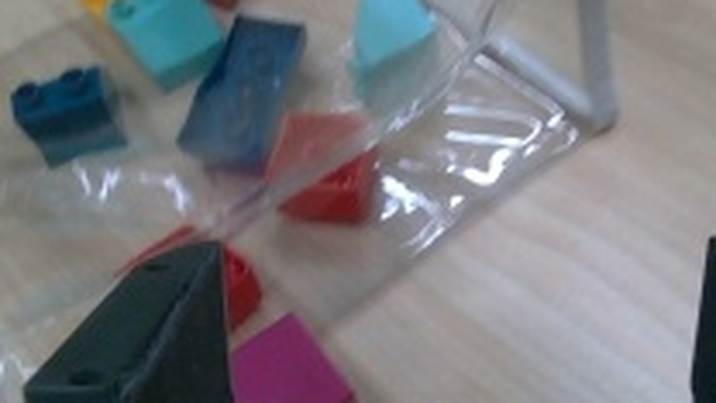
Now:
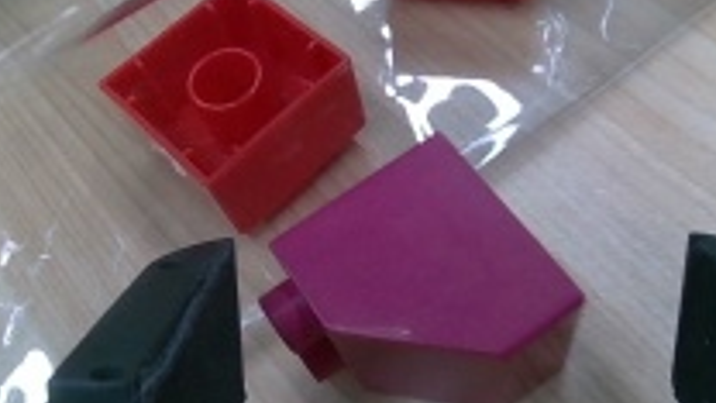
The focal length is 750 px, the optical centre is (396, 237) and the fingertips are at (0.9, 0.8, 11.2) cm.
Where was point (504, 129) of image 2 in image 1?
[344, 297]
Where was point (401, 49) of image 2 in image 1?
[289, 251]
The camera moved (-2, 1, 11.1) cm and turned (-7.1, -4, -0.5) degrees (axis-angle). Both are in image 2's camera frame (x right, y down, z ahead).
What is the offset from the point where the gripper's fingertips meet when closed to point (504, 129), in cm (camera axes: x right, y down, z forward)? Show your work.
In image 1: (344, 297)
Lens distortion: small
Without the rotation = (344, 297) rotated by (7.1, 4, 0.5) degrees = (396, 204)
Parallax in x = 396 - 504 = -108 px
Pixels from centre = 396 - 396 = 0 px
Depth = (focal length × move right - pixels from centre × move ahead) / parallax = (750 × (-2) - 0 × 11.1) / (-108) = (-1500 - 0) / (-108) = -1500 / (-108) = 13.9 cm
Right of the camera = (x - centre x) × depth / focal length = (504 - 396) × 13.9 / 750 = 2.0 cm
Down from the camera = (y - centre y) × depth / focal length = (129 - 237) × 13.9 / 750 = -2.0 cm
Offset = (right, down, depth) - fingertips = (2.0, -2.0, 13.9) - (0.9, 0.8, 11.2) = (1.1, -2.8, 2.7) cm
Between the fingers? no
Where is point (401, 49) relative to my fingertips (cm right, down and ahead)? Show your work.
In image 1: (289, 251)
Lens distortion: small
Without the rotation = (289, 251) rotated by (7.1, 4, 0.5) degrees = (342, 157)
Parallax in y = 157 - 49 = 108 px
Pixels from centre = 157 - 237 = -80 px
Depth = (focal length × move down - pixels from centre × move ahead) / parallax = (750 × 1 - (-80) × 11.1) / 108 = (750 - (-888)) / 108 = 1638 / 108 = 15.2 cm
Right of the camera = (x - centre x) × depth / focal length = (401 - 396) × 15.2 / 750 = 0.1 cm
Down from the camera = (y - centre y) × depth / focal length = (49 - 237) × 15.2 / 750 = -3.8 cm
Offset = (right, down, depth) - fingertips = (0.1, -3.8, 15.2) - (0.9, 0.8, 11.2) = (-0.8, -4.6, 4.0) cm
Between the fingers? no
